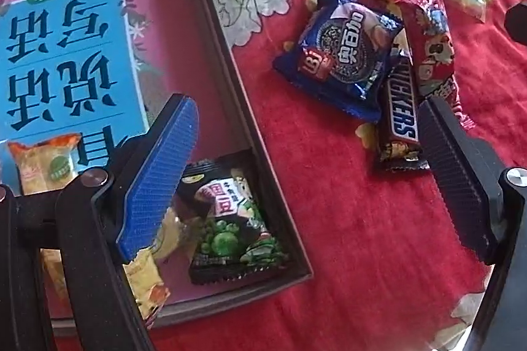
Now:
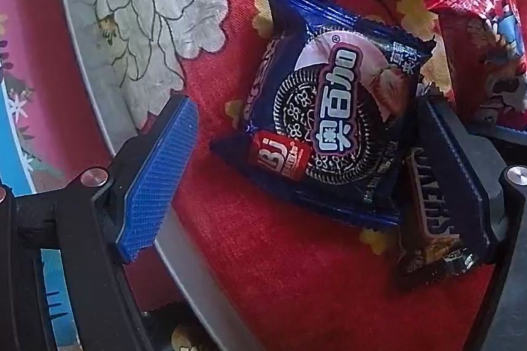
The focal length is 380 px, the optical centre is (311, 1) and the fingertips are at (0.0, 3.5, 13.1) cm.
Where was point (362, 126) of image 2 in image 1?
[363, 52]
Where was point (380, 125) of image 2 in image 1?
[372, 52]
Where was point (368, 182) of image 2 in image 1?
[364, 84]
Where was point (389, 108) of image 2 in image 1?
[378, 44]
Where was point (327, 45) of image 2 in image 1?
[348, 9]
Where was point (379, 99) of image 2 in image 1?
[373, 39]
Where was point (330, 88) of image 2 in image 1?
[347, 30]
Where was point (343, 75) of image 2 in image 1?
[355, 24]
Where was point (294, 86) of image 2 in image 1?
[329, 26]
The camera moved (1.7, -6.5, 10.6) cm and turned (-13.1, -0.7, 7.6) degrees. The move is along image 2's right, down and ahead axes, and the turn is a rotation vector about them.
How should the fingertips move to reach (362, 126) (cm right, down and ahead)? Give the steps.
Same point in image 1: (363, 52)
Lens distortion: small
With the camera's turn undone = (363, 52) rotated by (13.1, 0.7, -7.6) degrees = (368, -43)
Parallax in y = -43 - 126 = -169 px
Pixels from centre = -43 - 1 = -44 px
Depth = (focal length * move down - pixels from centre * move ahead) / parallax = (380 * (-6.5) - (-44) * 10.6) / (-169) = (-2470 - (-466.4)) / (-169) = -2003.6 / (-169) = 11.9 cm
Right of the camera ~ 1.7 cm
Down from the camera ~ 4.1 cm
From the fingertips = (right, down, depth) - fingertips = (1.7, 4.1, 11.9) - (0.0, 3.5, 13.1) = (1.7, 0.6, -1.2) cm
Between the fingers? yes
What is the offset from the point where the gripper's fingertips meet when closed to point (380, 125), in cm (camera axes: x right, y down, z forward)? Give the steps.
Same point in image 1: (372, 52)
Lens distortion: small
With the camera's turn undone = (372, 52) rotated by (13.1, 0.7, -7.6) degrees = (377, -44)
Parallax in y = -44 - 125 = -169 px
Pixels from centre = -44 - 1 = -45 px
Depth = (focal length * move down - pixels from centre * move ahead) / parallax = (380 * (-6.5) - (-45) * 10.6) / (-169) = (-2470 - (-477)) / (-169) = -1993 / (-169) = 11.8 cm
Right of the camera ~ 2.2 cm
Down from the camera ~ 4.0 cm
From the fingertips = (right, down, depth) - fingertips = (2.2, 4.0, 11.8) - (0.0, 3.5, 13.1) = (2.2, 0.5, -1.3) cm
Between the fingers? maybe
